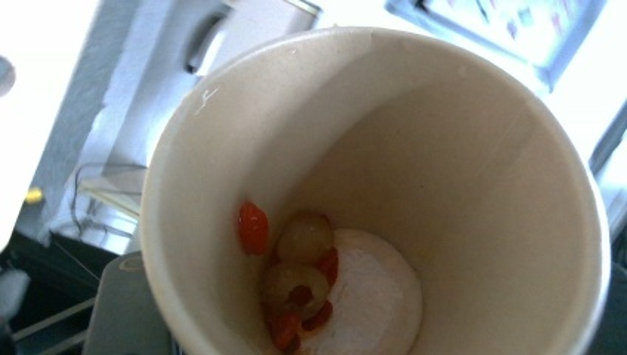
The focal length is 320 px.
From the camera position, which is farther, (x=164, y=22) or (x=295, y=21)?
(x=164, y=22)

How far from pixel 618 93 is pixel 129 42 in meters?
2.020

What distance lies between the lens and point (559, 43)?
1258mm

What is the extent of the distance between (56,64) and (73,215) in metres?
1.448

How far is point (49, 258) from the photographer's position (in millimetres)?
1213

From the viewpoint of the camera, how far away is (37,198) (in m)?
1.283

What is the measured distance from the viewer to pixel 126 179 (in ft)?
5.558

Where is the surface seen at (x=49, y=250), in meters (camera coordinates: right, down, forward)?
(-1.017, 0.284, 1.231)

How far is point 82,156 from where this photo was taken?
4.581 feet

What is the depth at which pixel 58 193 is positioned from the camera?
1.370 meters

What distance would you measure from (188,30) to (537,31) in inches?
62.40

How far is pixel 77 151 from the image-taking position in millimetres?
1359

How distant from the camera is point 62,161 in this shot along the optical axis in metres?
1.308

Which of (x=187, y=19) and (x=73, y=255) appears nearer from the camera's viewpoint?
(x=73, y=255)

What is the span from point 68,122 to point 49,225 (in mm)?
512

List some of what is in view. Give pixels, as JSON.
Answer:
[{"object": "tipped cup", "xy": [370, 148]}]

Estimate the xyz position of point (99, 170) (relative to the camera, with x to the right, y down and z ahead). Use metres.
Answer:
(-1.036, -0.031, 1.553)

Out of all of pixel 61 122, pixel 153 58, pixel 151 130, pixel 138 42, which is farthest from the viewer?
pixel 151 130
